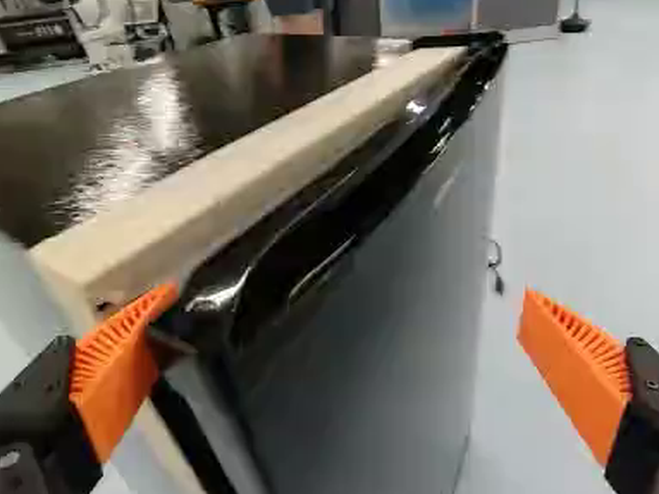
farther item, the surface at (563, 152) vs the surface at (501, 470):
the surface at (563, 152)
the surface at (594, 240) distance from viewpoint:
135 cm
deeper object, the surface at (535, 97) vs the surface at (18, 198):
the surface at (535, 97)
the surface at (652, 164) z distance from camera:
169 cm
3D dist the surface at (594, 240) to the surface at (535, 97):
157 cm
the surface at (71, 67) range from camera:
463 cm
the surface at (563, 152) → the surface at (18, 198) length:
215 cm
